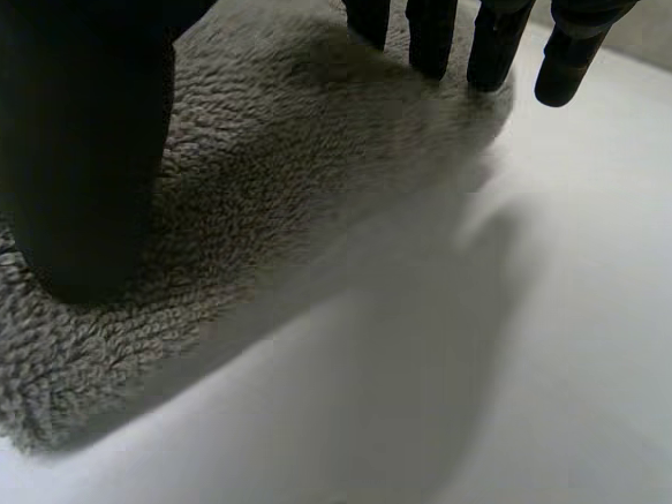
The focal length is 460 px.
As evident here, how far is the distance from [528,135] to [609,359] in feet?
0.558

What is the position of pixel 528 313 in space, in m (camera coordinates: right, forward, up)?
(0.068, 0.159, -0.022)

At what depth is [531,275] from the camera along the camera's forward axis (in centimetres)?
17.6

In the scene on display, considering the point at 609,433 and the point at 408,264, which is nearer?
the point at 609,433

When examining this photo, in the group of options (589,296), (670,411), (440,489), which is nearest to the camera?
(440,489)

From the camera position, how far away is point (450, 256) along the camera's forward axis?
0.175 m

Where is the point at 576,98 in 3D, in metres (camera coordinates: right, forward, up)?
(0.192, 0.355, 0.122)

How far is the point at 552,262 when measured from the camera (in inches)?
7.23

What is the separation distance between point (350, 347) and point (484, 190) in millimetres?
117

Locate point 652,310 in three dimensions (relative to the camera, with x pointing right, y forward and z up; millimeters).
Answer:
(122, 171, -23)

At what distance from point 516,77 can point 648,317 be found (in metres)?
0.262

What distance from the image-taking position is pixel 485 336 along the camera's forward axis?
5.85 inches

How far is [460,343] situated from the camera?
14.5 centimetres

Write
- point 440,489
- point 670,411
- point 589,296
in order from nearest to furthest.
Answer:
point 440,489 < point 670,411 < point 589,296

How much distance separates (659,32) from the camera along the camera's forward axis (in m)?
0.507

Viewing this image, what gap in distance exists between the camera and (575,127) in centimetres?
30.3

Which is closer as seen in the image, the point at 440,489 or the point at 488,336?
the point at 440,489

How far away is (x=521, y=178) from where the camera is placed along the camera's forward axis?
23.3 cm

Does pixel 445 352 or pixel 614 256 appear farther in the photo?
pixel 614 256

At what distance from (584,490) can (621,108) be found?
13.49 inches

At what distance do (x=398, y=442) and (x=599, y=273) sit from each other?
118mm

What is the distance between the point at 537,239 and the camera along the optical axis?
0.194 meters

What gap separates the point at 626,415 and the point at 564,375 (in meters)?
0.020
